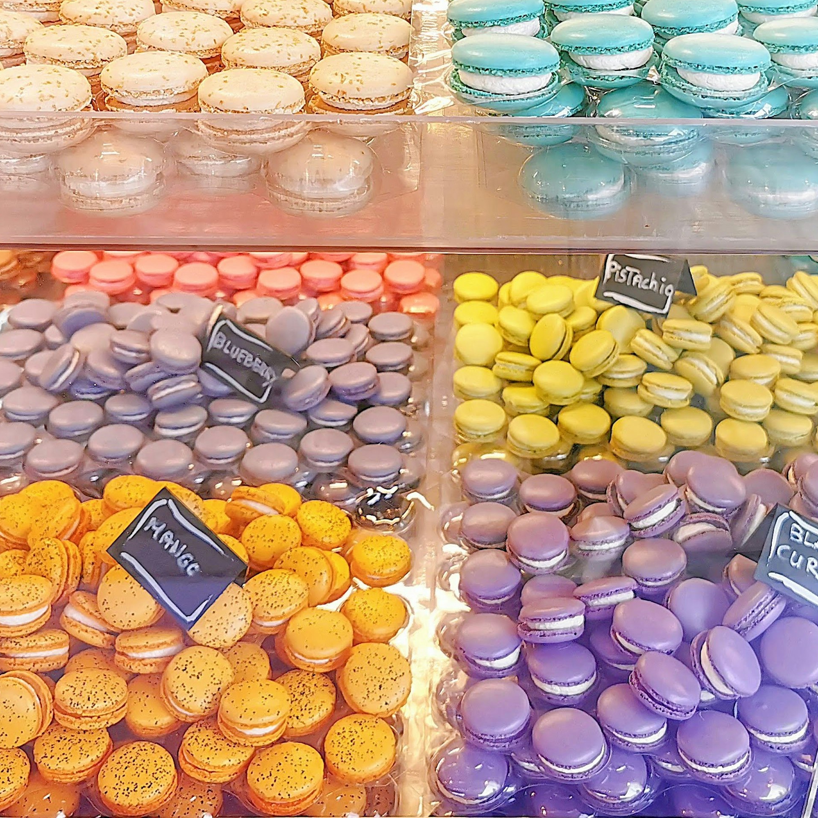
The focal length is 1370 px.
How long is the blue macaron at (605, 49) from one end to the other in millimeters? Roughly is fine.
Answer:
45
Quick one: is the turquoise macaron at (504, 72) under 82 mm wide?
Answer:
yes
